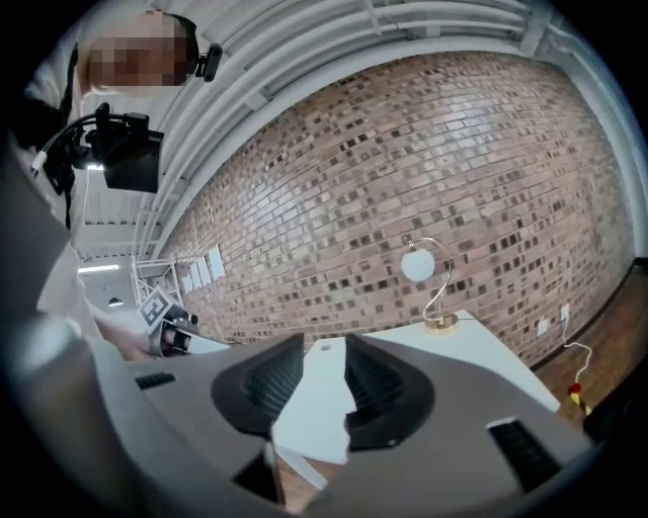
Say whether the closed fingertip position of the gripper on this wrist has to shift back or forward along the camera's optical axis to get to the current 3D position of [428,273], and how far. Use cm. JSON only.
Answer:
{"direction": "forward", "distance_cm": 41.6}

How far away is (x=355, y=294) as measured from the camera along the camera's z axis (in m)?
0.80

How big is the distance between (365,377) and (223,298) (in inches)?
61.69

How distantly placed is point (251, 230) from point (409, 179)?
1050 millimetres

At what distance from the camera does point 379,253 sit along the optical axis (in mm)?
737

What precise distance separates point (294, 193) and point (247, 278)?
0.72 m

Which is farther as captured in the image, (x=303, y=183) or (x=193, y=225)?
(x=193, y=225)

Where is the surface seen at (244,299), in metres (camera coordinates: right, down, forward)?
(-0.639, 0.348, 1.141)

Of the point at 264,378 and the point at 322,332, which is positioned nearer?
the point at 264,378

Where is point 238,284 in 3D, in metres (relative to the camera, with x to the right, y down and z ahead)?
(-0.696, 0.227, 1.155)

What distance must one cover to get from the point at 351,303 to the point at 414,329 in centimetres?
34.5

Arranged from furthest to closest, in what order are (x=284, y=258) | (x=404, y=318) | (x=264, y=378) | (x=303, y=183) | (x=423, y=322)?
(x=284, y=258), (x=303, y=183), (x=404, y=318), (x=423, y=322), (x=264, y=378)

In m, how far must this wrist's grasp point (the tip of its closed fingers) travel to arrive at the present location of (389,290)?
0.72

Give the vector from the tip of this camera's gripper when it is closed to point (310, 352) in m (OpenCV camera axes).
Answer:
(-0.059, 0.448, 0.617)

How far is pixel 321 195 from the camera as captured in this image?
83.0 cm

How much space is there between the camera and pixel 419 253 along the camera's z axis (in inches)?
21.31

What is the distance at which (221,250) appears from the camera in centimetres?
122.1

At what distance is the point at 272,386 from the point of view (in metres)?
0.07

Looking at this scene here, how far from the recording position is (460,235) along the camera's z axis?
580mm

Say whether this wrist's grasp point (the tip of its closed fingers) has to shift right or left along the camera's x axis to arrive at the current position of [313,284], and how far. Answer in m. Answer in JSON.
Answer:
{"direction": "left", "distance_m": 0.049}

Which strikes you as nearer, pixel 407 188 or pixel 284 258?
pixel 407 188

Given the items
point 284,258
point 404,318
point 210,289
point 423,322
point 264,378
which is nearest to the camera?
point 264,378

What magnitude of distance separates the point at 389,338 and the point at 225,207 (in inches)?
59.66

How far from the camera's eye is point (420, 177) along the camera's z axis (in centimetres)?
62.9

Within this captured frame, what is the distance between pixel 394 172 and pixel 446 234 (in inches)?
15.61

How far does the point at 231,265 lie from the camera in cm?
117.4

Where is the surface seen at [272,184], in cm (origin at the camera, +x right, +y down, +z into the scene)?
(-34.0, -49.6, 95.4)
